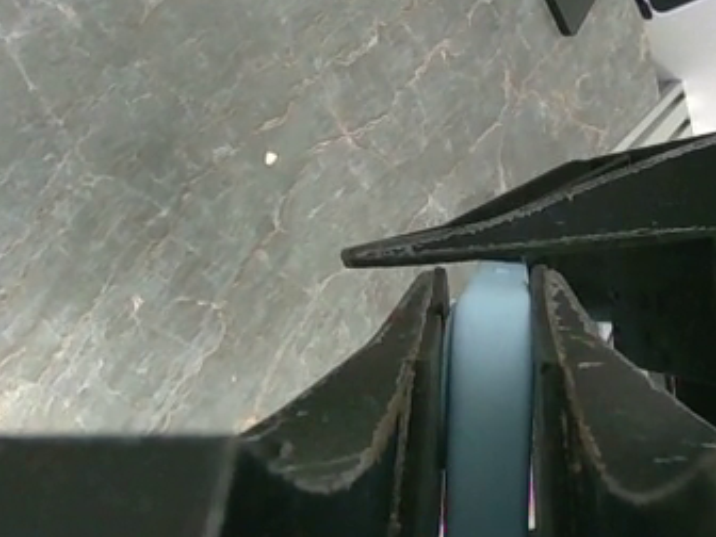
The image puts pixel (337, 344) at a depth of 47.7 cm.
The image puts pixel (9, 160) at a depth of 34.2 cm.
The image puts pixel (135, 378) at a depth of 38.9 cm.
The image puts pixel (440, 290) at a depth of 12.9 cm.
